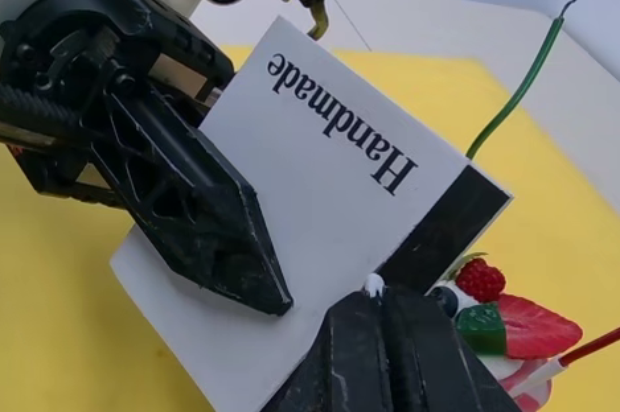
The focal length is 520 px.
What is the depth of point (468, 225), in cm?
10.8
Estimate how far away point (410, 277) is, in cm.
11.2
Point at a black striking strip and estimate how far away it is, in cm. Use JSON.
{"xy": [473, 200], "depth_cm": 10.7}
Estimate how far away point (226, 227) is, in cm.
12.1
